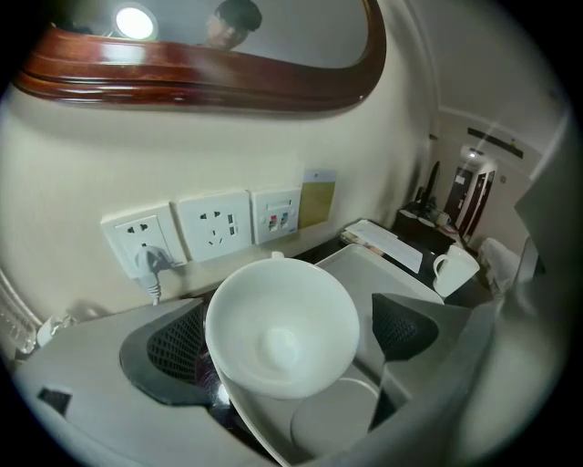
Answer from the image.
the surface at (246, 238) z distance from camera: 204 millimeters
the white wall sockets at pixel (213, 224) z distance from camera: 164 millimeters
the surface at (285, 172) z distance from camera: 203 millimeters
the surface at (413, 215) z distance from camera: 854 millimeters
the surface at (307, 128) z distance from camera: 188 millimeters
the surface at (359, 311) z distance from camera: 170 millimeters
